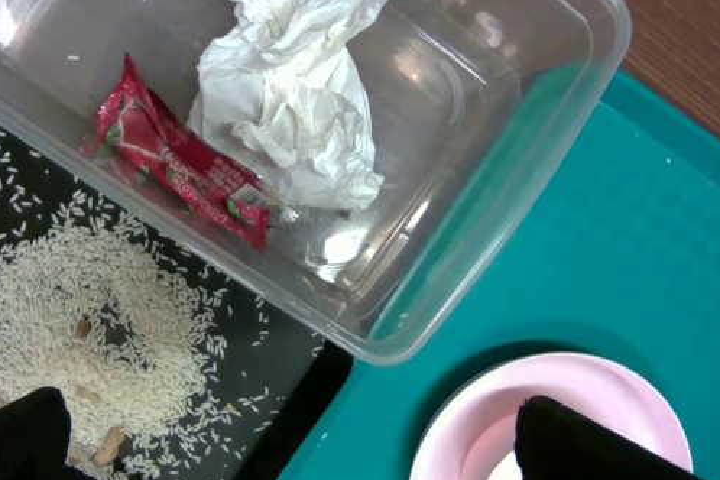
Query: how far in front of the tool tip is the red sauce packet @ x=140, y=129, along the approach
Result: The axial distance from the jaws to the red sauce packet is 18.8 centimeters.
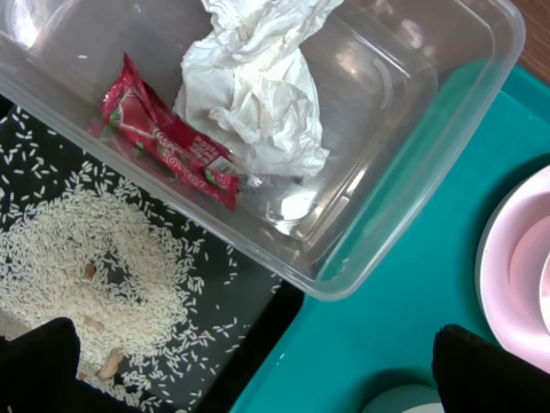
Query: how far in front of the tool tip is the red sauce packet, along the approach
Result: The axial distance from the jaws to the red sauce packet is 17.1 centimeters.
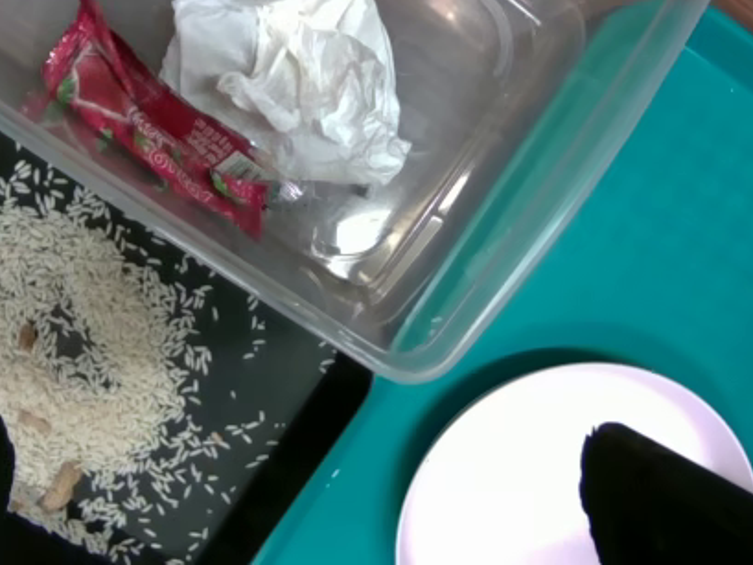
Query: how far in front of the tool tip is the red sauce packet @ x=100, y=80, along the approach
Result: The axial distance from the jaws to the red sauce packet is 18.3 centimeters.
